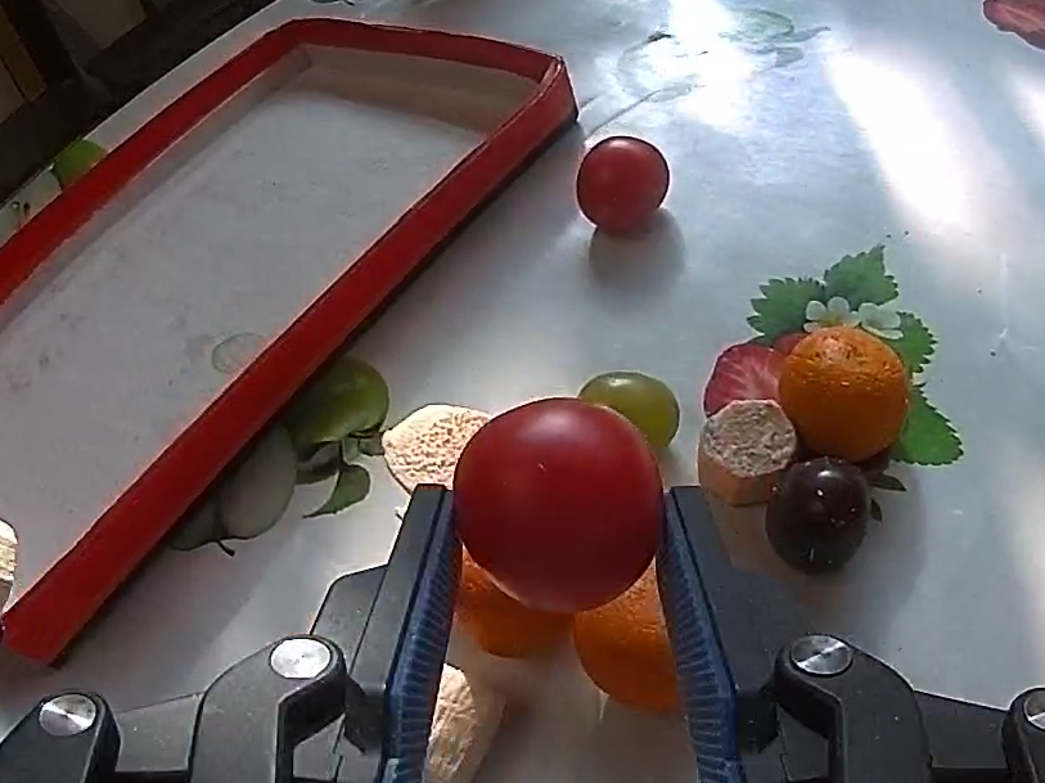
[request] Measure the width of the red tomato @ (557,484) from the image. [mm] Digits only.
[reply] 30
